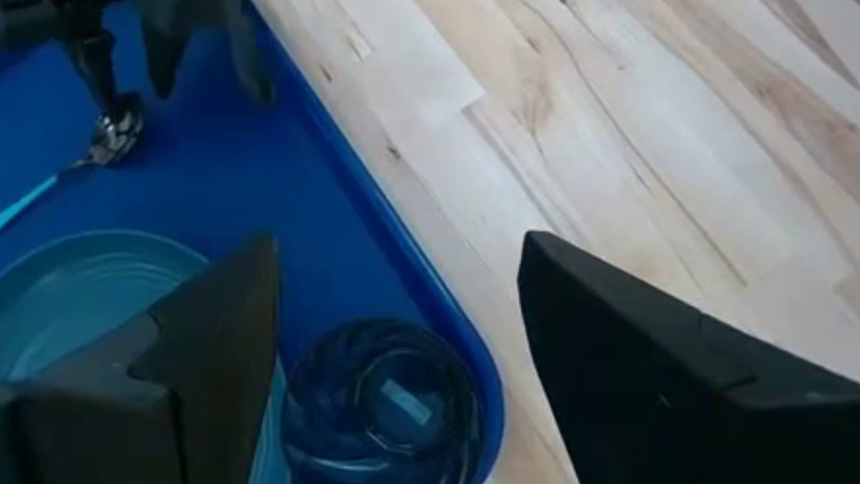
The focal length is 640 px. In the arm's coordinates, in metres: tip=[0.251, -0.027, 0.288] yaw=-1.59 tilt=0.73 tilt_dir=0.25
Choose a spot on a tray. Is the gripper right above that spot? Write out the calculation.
Tray: at (241, 169)
Going straight down, the gripper lands at: (478, 346)
Gap right in the picture ≈ -0.155 m
Gap up in the picture ≈ 0.122 m
Picture right, in the arm's axes = (cos(yaw), sin(yaw)) = (cos(-1.59), sin(-1.59)) = (-0.019, -1.000)
Picture up, in the arm's axes = (-sin(yaw), cos(yaw)) = (1.000, -0.019)
Move = gap right * picture right + gap up * picture up = -0.155 * (-0.019, -1.000) + 0.122 * (1.000, -0.019) = (0.125, 0.153) m
Target = tip + move = (0.251, -0.027) + (0.125, 0.153) = (0.376, 0.126) m
Distance to move = sqrt(0.125^2 + 0.153^2) = 0.198 m
Lined up (within 0.02 m)? 0.198 >= 0.02, so no
